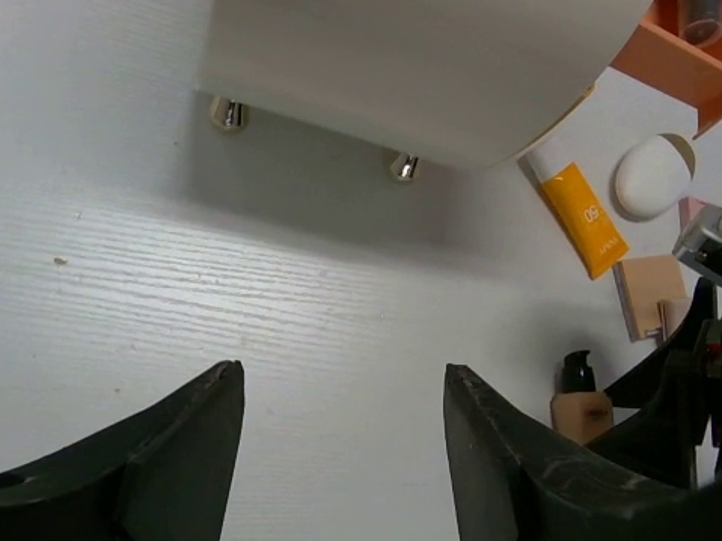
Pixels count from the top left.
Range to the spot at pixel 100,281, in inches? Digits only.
13.4
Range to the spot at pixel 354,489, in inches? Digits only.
14.4
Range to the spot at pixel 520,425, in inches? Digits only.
3.9
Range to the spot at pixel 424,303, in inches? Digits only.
16.4
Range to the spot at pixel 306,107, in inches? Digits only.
12.4
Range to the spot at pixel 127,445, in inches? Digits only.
3.5
